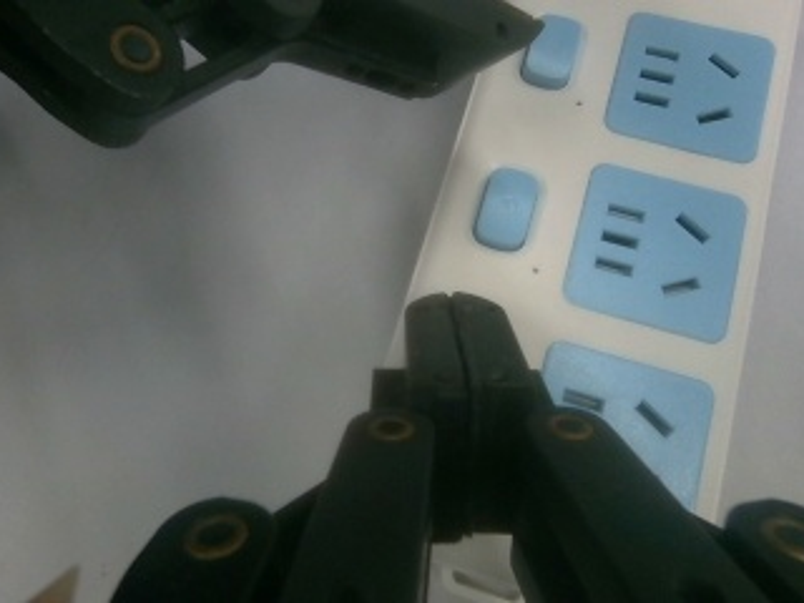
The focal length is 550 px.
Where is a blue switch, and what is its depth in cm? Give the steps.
Location: (511, 194)
Edge pixels: (495, 249), (518, 172)
Size in pixels = sqrt((518 - 495)^2 + (249 - 172)^2) = 80 px
Real size ≈ 1.8 cm
Distance from the camera = focal length * real size / size in pixels = 550 * 1.8 / 80 = 12.4 cm
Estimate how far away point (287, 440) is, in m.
0.14
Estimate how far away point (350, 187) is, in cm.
15.4
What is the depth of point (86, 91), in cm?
6.5
